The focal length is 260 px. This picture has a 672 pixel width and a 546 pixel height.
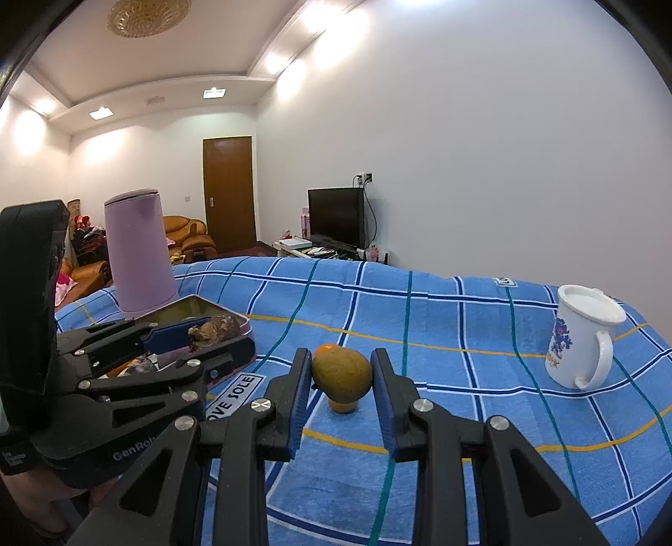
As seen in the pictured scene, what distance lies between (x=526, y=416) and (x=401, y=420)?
0.192 meters

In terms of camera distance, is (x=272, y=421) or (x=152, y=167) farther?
(x=152, y=167)

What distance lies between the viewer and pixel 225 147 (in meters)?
3.569

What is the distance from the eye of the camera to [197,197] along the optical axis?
3601 millimetres

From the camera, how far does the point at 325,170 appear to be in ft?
7.287

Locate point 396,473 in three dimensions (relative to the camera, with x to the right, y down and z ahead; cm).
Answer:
(4.1, 13.0, 14.7)

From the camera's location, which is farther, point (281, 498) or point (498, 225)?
point (498, 225)

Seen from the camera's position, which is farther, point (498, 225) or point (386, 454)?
point (498, 225)

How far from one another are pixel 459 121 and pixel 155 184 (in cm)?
423.3

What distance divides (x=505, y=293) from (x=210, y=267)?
52.5cm

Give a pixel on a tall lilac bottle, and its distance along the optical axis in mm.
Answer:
[138, 253], 348 mm

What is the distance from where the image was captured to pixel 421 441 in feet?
0.211

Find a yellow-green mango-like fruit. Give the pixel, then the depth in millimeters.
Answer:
(342, 373), 105 millimeters

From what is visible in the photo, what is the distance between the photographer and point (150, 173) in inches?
118.79

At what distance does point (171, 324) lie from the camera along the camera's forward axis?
0.148 m

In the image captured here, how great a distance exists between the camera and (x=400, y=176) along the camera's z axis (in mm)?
1521

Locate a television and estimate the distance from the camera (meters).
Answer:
(336, 219), 1.988 meters

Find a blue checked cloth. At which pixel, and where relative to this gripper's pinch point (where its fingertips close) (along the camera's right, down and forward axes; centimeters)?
(462, 337), offset (16.0, 2.5, 17.7)

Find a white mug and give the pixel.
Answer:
(582, 337)

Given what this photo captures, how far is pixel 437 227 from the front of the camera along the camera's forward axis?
1.379m

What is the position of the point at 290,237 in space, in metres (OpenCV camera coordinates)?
(-0.514, -0.548, 2.648)

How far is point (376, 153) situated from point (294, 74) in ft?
6.537
